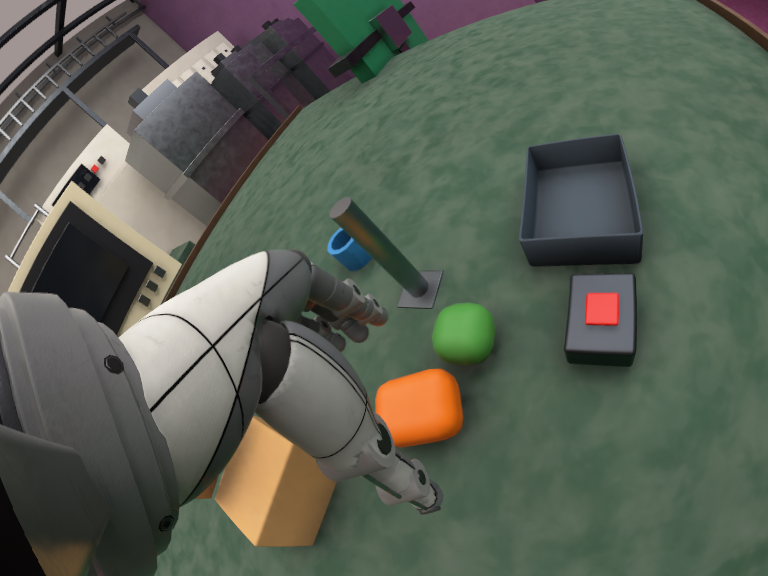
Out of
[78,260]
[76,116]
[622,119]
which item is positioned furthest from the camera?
[76,116]

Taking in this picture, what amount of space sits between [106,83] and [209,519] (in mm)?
5470

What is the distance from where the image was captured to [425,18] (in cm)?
263.9

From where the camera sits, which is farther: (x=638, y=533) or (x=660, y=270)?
(x=660, y=270)

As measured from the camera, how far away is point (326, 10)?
2.899 ft

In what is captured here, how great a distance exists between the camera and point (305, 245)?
0.623m

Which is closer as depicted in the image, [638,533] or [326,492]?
[638,533]

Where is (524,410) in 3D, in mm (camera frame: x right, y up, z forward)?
(120, -104, 245)

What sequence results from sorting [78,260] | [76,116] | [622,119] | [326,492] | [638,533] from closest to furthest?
[638,533], [326,492], [622,119], [78,260], [76,116]

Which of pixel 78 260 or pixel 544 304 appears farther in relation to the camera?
pixel 78 260

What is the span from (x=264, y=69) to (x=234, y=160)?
25.87 inches

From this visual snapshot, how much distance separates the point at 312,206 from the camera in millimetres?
707

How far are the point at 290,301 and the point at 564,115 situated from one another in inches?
19.73

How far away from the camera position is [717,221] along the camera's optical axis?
19.4cm

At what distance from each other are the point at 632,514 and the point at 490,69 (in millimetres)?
819

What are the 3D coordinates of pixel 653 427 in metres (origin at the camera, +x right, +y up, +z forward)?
(0.205, -0.106, 0.170)

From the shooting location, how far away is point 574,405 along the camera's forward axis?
0.724ft

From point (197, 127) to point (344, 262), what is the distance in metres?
1.992

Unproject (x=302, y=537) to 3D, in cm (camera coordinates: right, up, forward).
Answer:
(-8.6, -26.3, 26.3)

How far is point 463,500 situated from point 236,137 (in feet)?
7.820

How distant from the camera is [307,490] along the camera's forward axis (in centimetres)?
27.5

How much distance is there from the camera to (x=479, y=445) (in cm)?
25.1

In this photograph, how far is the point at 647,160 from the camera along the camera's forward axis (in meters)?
0.275
